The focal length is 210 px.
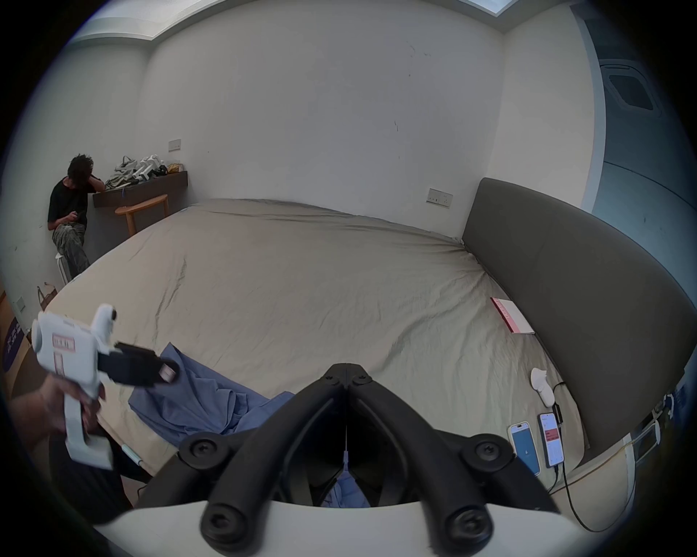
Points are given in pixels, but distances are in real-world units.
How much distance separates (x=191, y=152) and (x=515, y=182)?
2327 millimetres

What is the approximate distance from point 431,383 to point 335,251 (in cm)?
63.0

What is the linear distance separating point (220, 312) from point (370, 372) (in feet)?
1.344

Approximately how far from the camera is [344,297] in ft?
2.027

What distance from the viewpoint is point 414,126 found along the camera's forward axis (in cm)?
103.1

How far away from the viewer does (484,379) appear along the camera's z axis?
414 mm

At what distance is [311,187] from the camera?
1.313m

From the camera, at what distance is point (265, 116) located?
1.042 m

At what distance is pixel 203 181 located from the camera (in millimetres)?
1302

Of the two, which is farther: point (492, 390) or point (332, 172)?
point (332, 172)

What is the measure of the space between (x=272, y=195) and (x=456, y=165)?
130.6cm

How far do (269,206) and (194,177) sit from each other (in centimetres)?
86.6

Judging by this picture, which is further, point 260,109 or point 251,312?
point 260,109

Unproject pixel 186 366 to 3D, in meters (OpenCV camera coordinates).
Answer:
(-0.332, 0.178, 0.309)

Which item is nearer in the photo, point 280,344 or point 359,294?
point 280,344

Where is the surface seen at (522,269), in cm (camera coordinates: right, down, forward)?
(78.0, -4.3, 71.0)

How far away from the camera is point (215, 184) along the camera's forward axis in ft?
4.330

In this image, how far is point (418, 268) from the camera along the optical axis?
858 millimetres

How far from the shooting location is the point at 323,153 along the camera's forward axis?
1182 millimetres

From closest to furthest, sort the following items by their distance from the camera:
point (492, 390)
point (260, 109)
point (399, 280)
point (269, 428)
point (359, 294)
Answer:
point (269, 428)
point (492, 390)
point (359, 294)
point (399, 280)
point (260, 109)

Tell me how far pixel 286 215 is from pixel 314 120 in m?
0.668

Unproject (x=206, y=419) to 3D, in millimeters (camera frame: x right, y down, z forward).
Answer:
(-241, 239, 240)

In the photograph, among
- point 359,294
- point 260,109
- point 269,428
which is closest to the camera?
point 269,428
